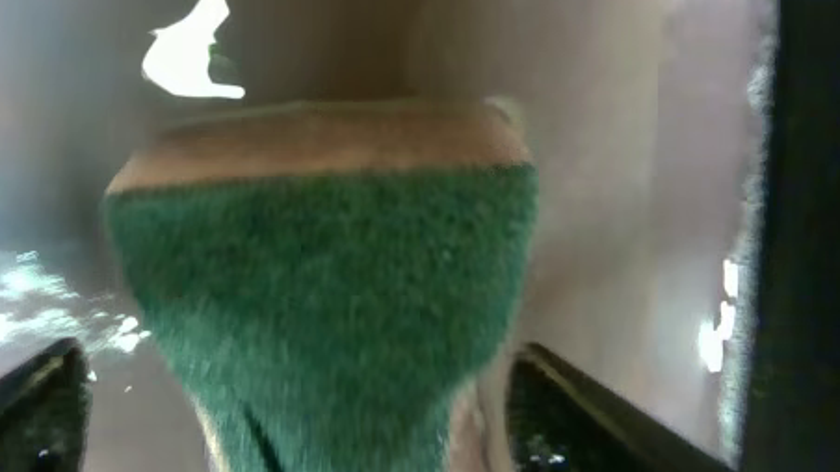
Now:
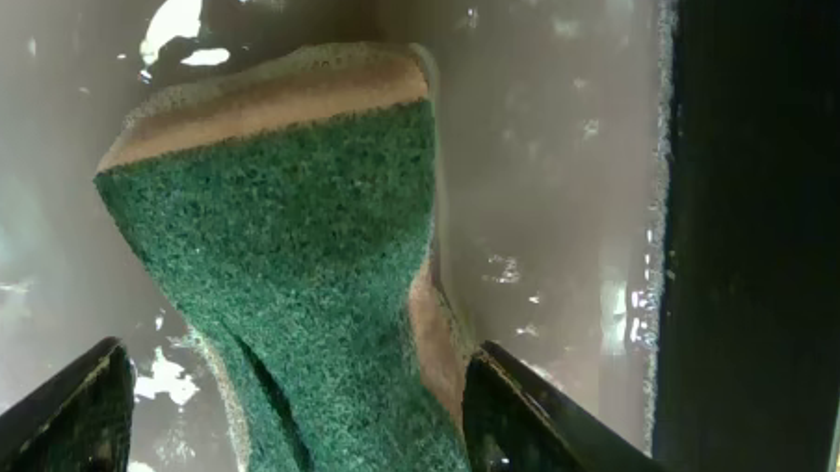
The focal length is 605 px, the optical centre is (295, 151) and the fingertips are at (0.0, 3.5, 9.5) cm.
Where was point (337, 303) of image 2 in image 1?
[383, 394]
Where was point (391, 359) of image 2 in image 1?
[428, 467]
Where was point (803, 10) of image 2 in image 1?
out of view
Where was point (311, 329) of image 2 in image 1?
[345, 419]
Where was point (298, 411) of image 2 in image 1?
out of view
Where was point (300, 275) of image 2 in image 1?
[346, 353]
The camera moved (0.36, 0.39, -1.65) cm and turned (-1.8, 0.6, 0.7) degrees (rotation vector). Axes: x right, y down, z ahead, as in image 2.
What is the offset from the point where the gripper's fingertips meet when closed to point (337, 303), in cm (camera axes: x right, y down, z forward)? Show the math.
Match in image 1: (383, 394)
Lens distortion: small
With the camera's turn undone = (383, 394) rotated by (1.8, -0.6, -0.7) degrees = (378, 371)
Disparity in y = 371 − 303 = 68 px
Pixels from centre = 371 − 151 = 220 px
Depth = (focal length × move down − pixels from centre × move ahead) ÷ disparity = (605 × 0.39 − 220 × (-1.65)) ÷ 68 = (235.95 − (-363)) ÷ 68 = 598.95 ÷ 68 = 8.8 cm
Right of the camera = (x − centre x) × depth ÷ focal length = (337 − 295) × 8.8 ÷ 605 = 0.6 cm
Down from the camera = (y − centre y) × depth ÷ focal length = (303 − 151) × 8.8 ÷ 605 = 2.2 cm
From the fingertips = (right, down, depth) − fingertips = (0.6, 2.2, 8.8) − (0.0, 3.5, 9.5) = (0.6, -1.3, -0.7) cm
Is that point where the fingertips would close? maybe
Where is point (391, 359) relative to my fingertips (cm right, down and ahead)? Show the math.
Match in image 1: (428, 467)
Lens distortion: small
With the camera's turn undone = (428, 467) rotated by (1.8, -0.6, -0.7) degrees = (423, 441)
Disparity in y = 441 − 359 = 82 px
Pixels from centre = 441 − 151 = 290 px
Depth = (focal length × move down − pixels from centre × move ahead) ÷ disparity = (605 × 0.39 − 290 × (-1.65)) ÷ 82 = (235.95 − (-478.5)) ÷ 82 = 714.45 ÷ 82 = 8.7 cm
Right of the camera = (x − centre x) × depth ÷ focal length = (391 − 295) × 8.7 ÷ 605 = 1.4 cm
Down from the camera = (y − centre y) × depth ÷ focal length = (359 − 151) × 8.7 ÷ 605 = 3.0 cm
From the fingertips = (right, down, depth) − fingertips = (1.4, 3.0, 8.7) − (0.0, 3.5, 9.5) = (1.4, -0.5, -0.8) cm
Is that point where the fingertips would close? yes
